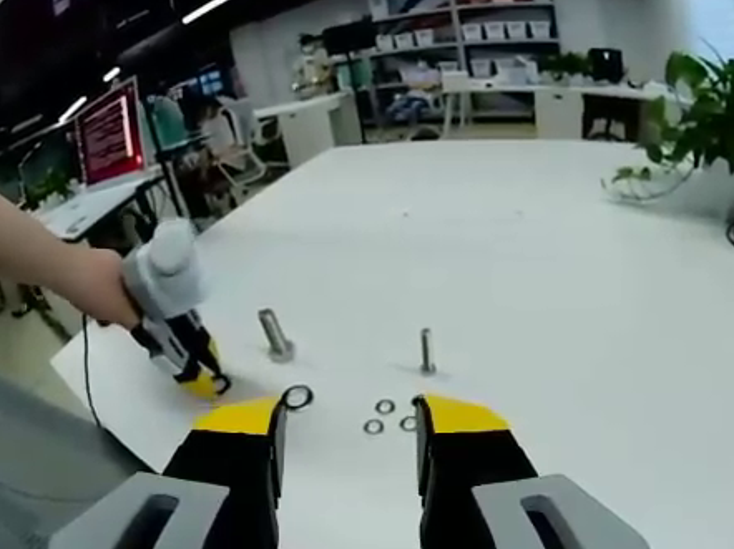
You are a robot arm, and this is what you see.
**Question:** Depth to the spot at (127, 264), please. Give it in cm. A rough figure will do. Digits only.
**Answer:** 25

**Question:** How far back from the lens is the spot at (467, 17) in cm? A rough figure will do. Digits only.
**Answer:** 427

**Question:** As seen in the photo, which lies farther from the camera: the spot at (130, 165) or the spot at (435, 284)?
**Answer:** spot at (130, 165)

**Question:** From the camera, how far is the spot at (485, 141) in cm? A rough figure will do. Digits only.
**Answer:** 106

